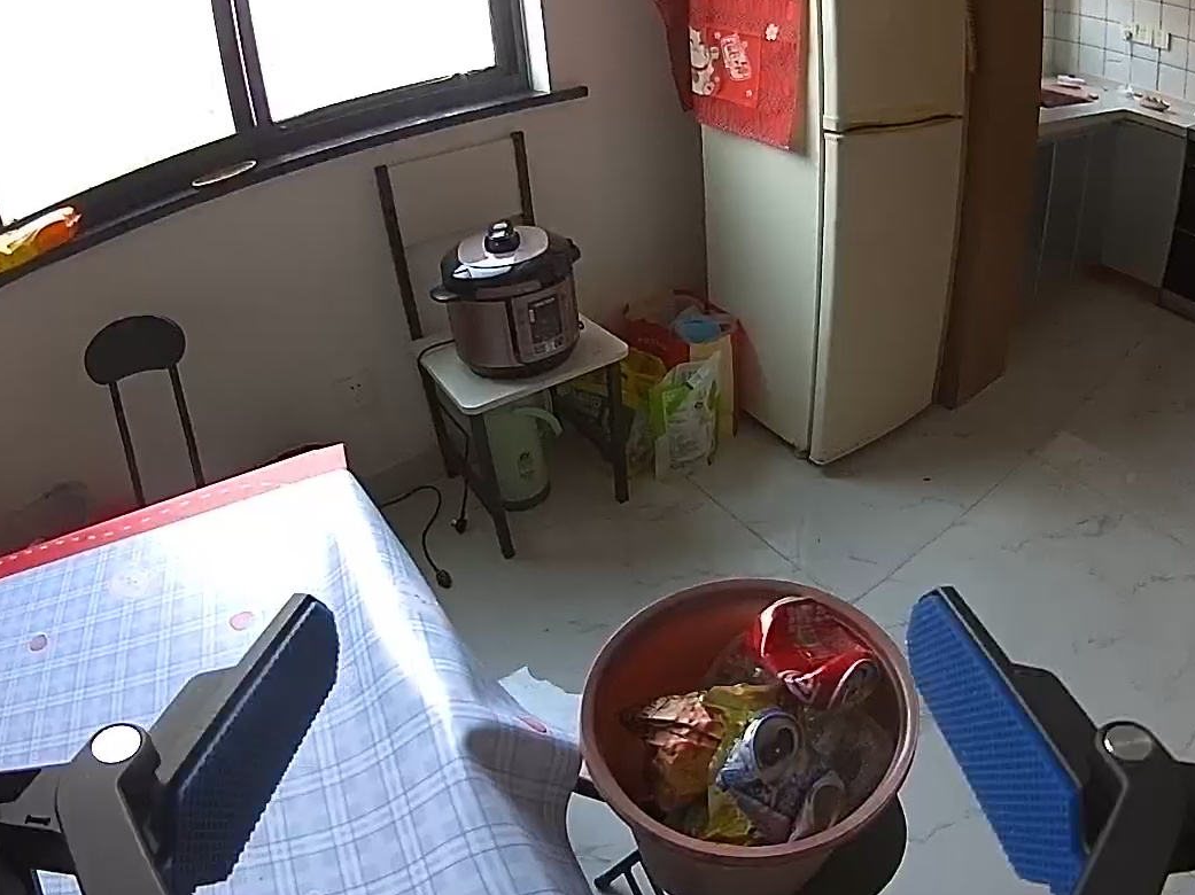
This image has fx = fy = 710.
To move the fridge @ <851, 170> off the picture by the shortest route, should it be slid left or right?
right
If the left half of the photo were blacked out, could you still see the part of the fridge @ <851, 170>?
yes
